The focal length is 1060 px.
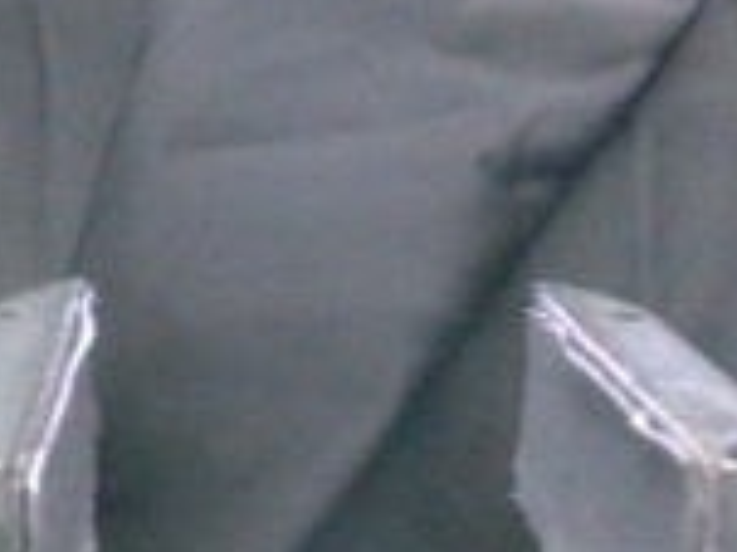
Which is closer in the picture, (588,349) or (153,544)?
(588,349)

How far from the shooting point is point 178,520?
0.393 ft

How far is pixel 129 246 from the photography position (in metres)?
0.138

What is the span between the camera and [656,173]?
0.515ft

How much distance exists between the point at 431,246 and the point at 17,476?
8.2cm

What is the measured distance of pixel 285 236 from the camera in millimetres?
138

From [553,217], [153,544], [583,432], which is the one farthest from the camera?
[553,217]

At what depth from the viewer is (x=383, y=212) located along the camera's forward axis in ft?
0.466

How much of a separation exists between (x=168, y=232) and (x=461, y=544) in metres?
0.054

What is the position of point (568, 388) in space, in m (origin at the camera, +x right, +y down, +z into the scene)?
(0.017, 0.010, 0.094)

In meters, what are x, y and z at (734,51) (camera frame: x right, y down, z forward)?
(0.053, -0.033, 0.166)

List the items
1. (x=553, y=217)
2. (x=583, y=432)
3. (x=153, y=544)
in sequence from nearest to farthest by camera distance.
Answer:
(x=583, y=432), (x=153, y=544), (x=553, y=217)

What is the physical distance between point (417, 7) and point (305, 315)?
0.195 ft

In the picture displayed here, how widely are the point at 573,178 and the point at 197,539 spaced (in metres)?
0.075

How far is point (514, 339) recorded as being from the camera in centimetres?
13.7

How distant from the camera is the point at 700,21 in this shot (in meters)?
0.171

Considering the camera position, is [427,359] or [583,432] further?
[427,359]

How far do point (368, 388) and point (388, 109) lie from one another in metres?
0.046

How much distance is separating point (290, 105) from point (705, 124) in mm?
59

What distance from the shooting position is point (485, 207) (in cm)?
14.6

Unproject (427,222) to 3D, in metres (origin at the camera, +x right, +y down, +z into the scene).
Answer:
(0.007, -0.007, 0.142)

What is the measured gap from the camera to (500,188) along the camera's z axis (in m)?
0.149

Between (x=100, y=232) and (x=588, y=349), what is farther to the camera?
(x=100, y=232)
